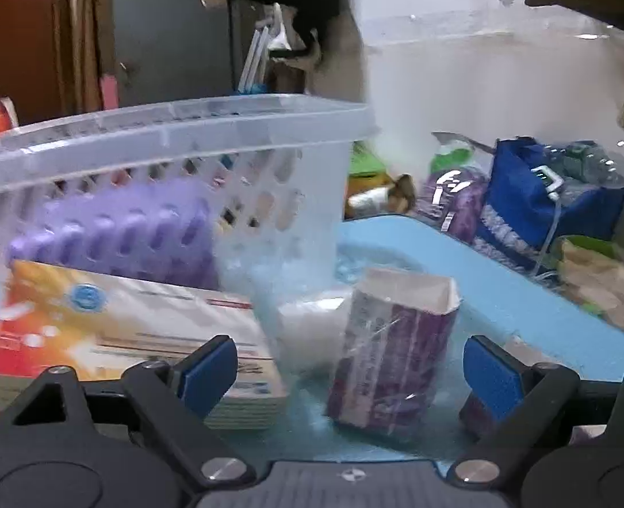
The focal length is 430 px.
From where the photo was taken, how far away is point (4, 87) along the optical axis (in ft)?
5.681

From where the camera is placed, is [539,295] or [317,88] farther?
[317,88]

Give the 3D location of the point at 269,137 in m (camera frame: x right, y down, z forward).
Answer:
(-0.020, -0.053, 0.191)

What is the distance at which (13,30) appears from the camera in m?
1.634

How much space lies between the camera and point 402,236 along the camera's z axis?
390mm

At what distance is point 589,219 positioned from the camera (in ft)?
1.839

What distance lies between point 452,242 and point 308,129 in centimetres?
22.9

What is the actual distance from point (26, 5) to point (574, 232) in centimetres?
255.8

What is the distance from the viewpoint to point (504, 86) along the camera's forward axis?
2.554 ft

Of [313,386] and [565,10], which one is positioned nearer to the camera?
[313,386]

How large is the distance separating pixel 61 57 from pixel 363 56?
5.748 feet

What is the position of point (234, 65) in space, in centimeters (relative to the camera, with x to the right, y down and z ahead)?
(-52.4, -122.1, 258.9)

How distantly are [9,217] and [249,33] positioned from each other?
9.058 ft

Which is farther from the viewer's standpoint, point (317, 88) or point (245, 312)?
point (317, 88)

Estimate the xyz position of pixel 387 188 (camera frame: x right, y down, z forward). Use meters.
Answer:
(0.206, -0.179, 1.157)

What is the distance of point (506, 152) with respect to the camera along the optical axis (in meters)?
0.682

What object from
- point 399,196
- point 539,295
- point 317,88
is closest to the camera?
point 539,295

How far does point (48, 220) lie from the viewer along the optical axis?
0.181m

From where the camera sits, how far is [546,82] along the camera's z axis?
68.2cm

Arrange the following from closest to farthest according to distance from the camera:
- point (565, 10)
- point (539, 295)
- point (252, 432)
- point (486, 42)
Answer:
1. point (252, 432)
2. point (539, 295)
3. point (565, 10)
4. point (486, 42)

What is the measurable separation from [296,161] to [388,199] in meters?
0.967

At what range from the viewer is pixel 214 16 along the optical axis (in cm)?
240.7

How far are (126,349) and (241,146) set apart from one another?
0.101 meters
